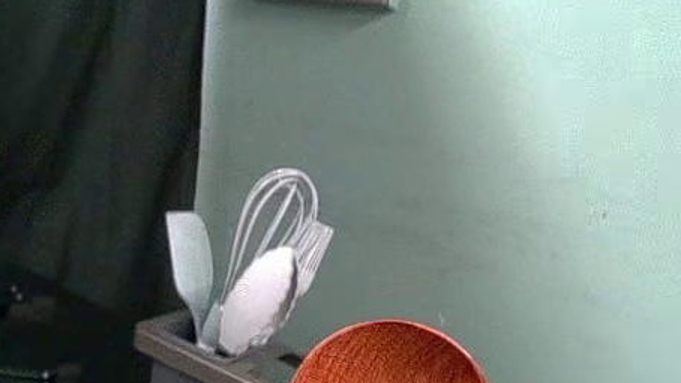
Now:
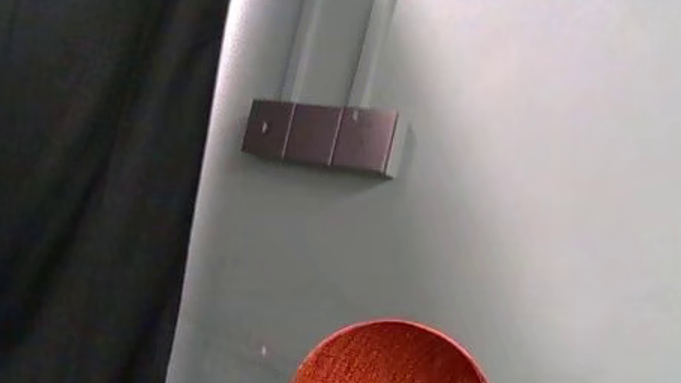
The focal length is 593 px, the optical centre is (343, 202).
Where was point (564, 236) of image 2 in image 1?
[556, 55]
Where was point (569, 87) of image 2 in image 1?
out of view
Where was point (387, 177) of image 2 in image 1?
[389, 10]
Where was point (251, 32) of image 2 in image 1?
out of view
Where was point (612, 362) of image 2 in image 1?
[595, 164]
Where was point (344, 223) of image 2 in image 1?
[349, 57]
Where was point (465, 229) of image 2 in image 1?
[464, 54]
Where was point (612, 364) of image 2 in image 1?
[595, 165]
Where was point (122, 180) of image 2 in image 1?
[130, 27]
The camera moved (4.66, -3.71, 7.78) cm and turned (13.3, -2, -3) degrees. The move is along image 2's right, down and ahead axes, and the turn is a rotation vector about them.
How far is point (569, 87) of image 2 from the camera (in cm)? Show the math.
Same point in image 1: out of view, so can't triangulate
Estimated depth ≈ 73.3 cm
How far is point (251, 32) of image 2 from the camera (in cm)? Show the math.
Same point in image 1: out of view, so can't triangulate
Estimated depth ≈ 101.0 cm
